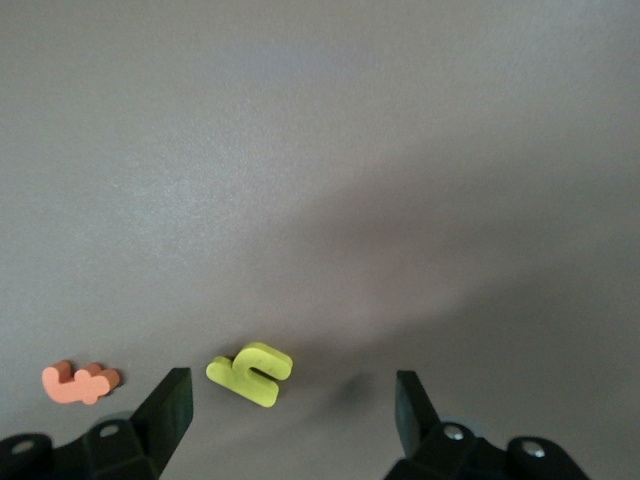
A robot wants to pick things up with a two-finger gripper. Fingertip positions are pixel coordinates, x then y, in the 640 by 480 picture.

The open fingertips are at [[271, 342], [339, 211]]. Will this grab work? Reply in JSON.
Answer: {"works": false, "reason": "misses"}

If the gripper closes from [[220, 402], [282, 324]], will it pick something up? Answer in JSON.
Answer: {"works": true}

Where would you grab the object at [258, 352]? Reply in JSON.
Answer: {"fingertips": [[229, 408], [273, 321]]}

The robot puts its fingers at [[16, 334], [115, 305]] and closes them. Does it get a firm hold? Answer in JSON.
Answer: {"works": false, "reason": "misses"}

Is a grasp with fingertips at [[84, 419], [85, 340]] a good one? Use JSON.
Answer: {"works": true}

